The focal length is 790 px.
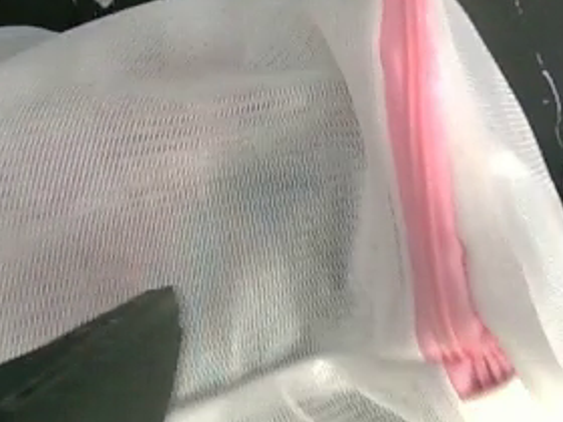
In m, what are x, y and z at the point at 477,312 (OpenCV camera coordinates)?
(0.038, 0.020, 0.149)

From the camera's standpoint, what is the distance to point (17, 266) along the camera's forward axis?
183 mm

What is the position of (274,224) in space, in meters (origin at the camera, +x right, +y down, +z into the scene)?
(-0.001, 0.003, 0.174)

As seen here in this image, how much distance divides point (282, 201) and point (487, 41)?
0.202 meters

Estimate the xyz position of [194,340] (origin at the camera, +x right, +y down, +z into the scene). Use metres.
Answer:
(-0.018, 0.028, 0.174)

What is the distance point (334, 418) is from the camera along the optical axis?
16.7 cm

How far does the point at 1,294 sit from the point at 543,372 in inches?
4.62

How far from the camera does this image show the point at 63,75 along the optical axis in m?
0.193

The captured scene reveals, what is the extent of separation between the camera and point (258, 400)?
169mm

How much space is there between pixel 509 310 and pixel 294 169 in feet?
0.185

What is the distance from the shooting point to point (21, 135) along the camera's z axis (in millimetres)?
188

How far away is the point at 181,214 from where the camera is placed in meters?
0.179

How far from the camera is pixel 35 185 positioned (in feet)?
0.606

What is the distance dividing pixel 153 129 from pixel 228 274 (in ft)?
0.120

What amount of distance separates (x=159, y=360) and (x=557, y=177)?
0.296m

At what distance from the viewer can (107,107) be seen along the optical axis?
18.7 cm

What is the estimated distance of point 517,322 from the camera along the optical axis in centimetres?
14.8
